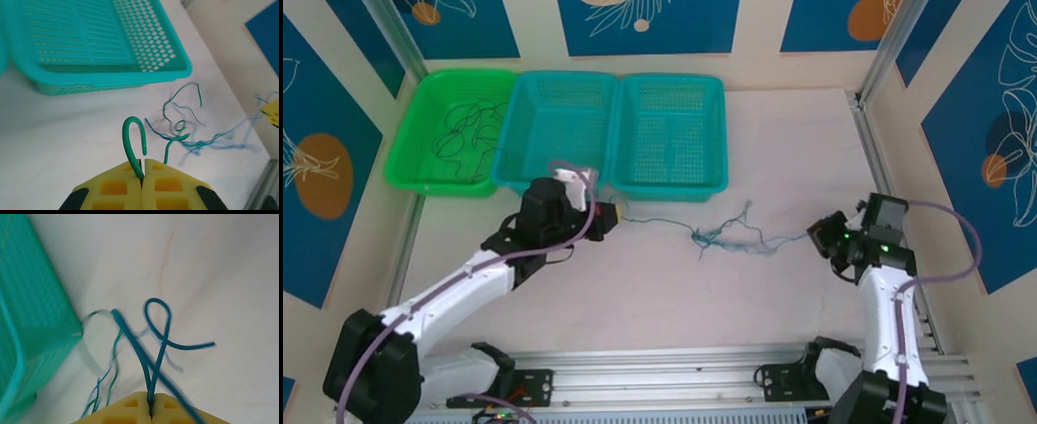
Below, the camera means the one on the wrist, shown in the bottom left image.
Between the point at (46, 376) and the point at (115, 230), the greater distance from the camera belongs to the point at (46, 376).
The range from the camera to the point at (230, 330) is 7.4 in.
When the point at (42, 336) and the point at (194, 391) are compared by camera distance, the farther is the point at (42, 336).
In camera coordinates, the point at (59, 232) has a depth of 14.1 in.
The point at (46, 376) and the point at (125, 305) sit about 8.3 in from each other.
The picture puts the point at (125, 305) at a depth of 10.8 in.
